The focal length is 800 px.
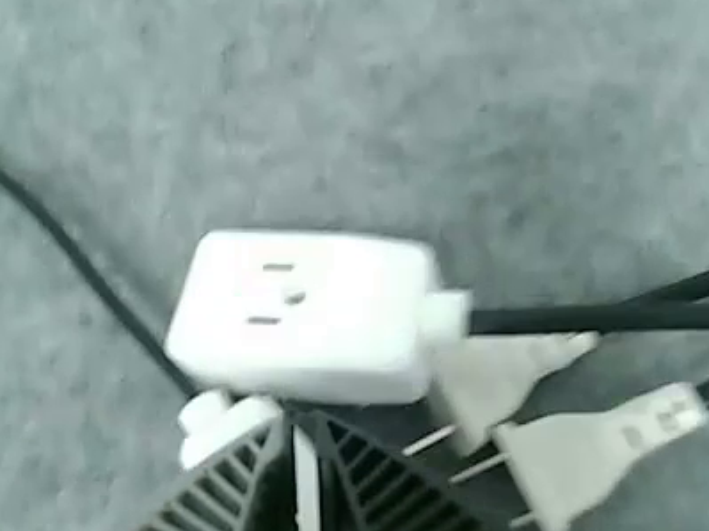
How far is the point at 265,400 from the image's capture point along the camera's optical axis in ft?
0.482

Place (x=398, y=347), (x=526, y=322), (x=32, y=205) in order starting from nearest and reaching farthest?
(x=398, y=347), (x=526, y=322), (x=32, y=205)

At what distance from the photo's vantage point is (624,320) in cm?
16.8

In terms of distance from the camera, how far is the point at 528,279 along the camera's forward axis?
181 mm

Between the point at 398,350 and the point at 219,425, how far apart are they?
0.114ft

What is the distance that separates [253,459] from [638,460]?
0.093 m

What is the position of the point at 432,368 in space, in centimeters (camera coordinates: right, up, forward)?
(1.5, -2.0, 15.3)

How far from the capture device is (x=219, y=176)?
191 mm

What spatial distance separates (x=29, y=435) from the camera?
16.8cm

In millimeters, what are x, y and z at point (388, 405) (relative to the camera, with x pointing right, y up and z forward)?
(7, -30, 168)

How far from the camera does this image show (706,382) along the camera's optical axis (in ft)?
0.544

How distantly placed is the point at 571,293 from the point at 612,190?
0.029m

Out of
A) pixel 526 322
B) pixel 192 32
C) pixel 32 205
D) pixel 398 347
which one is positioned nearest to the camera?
pixel 398 347

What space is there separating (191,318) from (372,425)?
0.144 feet

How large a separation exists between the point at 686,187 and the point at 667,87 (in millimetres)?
28

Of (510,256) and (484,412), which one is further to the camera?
(510,256)

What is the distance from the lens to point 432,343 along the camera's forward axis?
0.146 metres

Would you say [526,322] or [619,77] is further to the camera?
[619,77]

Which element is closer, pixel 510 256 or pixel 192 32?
pixel 510 256

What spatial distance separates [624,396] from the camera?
0.559ft

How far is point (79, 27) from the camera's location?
20.8 centimetres

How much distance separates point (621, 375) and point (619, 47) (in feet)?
0.288

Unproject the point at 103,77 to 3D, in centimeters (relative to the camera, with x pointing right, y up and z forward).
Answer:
(-6.2, 4.6, 20.2)
